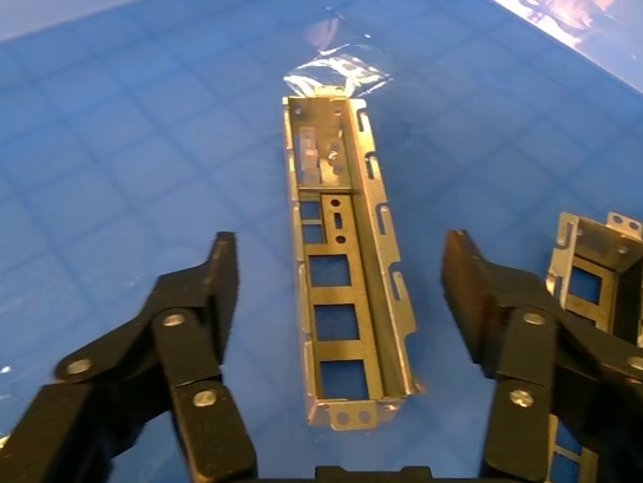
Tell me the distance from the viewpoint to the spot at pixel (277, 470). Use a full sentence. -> Measured from the camera, the spot at pixel (277, 470) is 16 cm away.
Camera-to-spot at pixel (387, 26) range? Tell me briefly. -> The spot at pixel (387, 26) sits 31 cm from the camera.
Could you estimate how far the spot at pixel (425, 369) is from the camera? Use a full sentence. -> From the viewpoint of this photo, the spot at pixel (425, 369) is 19 cm away.
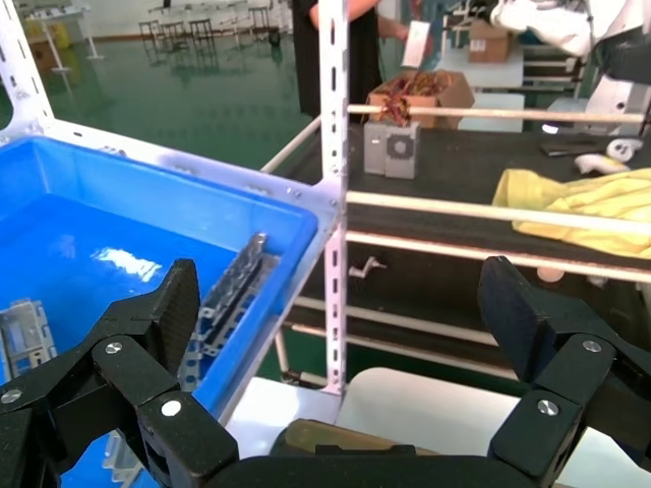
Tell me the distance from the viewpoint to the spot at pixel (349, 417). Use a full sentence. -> Measured from the camera, the spot at pixel (349, 417) is 66 cm away.
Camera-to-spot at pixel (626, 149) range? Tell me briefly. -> The spot at pixel (626, 149) sits 127 cm from the camera.
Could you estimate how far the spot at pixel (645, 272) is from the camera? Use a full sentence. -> From the viewpoint of this photo, the spot at pixel (645, 272) is 91 cm away.
